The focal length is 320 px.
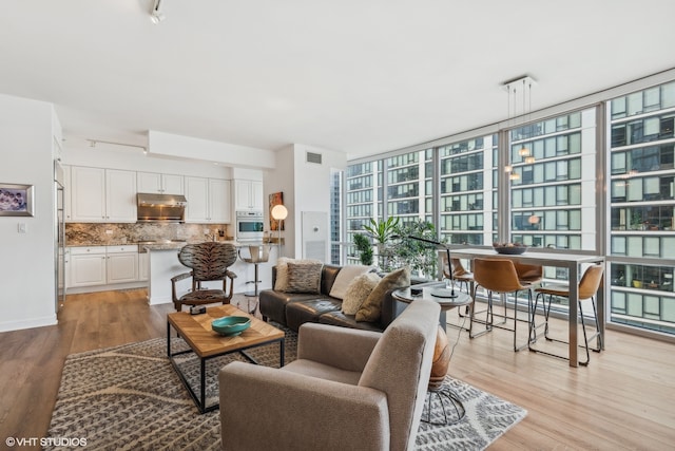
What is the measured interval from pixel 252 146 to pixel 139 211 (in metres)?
2.76

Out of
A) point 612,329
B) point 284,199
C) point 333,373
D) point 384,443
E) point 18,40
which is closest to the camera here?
point 384,443

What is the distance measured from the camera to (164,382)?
2443 millimetres

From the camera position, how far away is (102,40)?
2648mm

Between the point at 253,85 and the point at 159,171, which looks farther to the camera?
the point at 159,171

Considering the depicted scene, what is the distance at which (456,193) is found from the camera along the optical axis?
211 inches

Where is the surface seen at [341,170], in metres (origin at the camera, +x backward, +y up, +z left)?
(-6.61, 1.12, -0.08)

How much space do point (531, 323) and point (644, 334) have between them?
125 cm

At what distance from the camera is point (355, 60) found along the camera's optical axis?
3.01m

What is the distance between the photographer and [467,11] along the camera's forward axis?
2334mm

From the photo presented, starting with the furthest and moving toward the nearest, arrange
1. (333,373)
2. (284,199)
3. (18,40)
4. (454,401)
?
(284,199), (18,40), (454,401), (333,373)

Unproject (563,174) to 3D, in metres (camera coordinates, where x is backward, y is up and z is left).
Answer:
(-4.14, 0.65, -2.88)

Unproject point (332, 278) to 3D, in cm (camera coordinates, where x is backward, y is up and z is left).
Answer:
(-376, -61, 5)

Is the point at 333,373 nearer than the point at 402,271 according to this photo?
Yes

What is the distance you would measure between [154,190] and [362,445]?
275 inches

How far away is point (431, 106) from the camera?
4.13m

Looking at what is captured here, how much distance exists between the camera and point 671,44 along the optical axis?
2.81 meters

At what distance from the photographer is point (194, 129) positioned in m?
4.98

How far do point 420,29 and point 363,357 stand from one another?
7.99ft

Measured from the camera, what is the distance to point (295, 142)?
579 cm

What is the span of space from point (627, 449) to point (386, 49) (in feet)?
10.3

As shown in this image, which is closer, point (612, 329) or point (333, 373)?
point (333, 373)

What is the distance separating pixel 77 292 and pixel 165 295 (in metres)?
2.24
